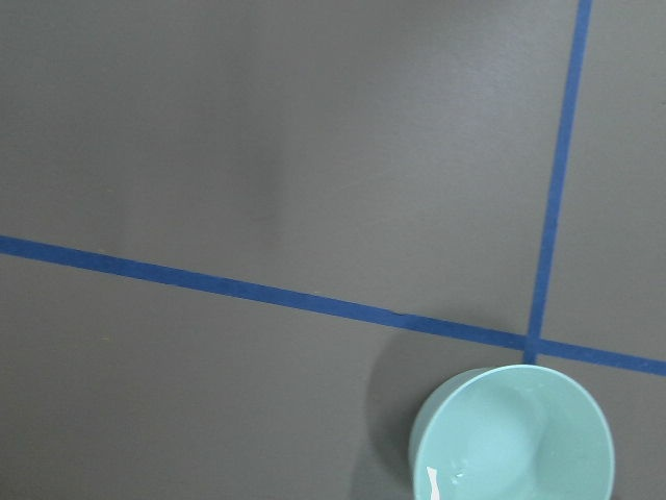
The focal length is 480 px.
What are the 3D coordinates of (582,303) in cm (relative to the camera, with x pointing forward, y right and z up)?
(32.8, 16.9, -3.5)

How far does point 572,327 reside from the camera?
0.33 metres

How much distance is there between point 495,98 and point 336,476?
266 mm

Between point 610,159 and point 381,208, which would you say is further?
point 610,159

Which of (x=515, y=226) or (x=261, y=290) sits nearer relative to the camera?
(x=261, y=290)

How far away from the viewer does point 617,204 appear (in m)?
0.34

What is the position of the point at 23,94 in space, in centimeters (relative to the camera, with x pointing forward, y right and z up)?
(28.1, -18.1, 9.2)

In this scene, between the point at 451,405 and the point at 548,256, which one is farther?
the point at 548,256

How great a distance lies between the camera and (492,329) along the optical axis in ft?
1.04

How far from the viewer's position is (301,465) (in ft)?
0.97

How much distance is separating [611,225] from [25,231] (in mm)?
375

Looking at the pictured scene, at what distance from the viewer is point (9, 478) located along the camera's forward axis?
274 millimetres

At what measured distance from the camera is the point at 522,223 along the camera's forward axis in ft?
1.06

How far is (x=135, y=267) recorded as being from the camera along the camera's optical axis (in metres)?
0.29

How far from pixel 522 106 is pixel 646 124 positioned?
95 mm

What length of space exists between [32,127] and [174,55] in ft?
0.30

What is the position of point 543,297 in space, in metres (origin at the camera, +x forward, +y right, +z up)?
(0.323, 0.141, -0.030)

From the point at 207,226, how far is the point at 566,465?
0.27 meters

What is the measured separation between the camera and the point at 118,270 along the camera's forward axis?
0.938 feet

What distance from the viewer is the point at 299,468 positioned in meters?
0.30

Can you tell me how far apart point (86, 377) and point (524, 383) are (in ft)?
0.87
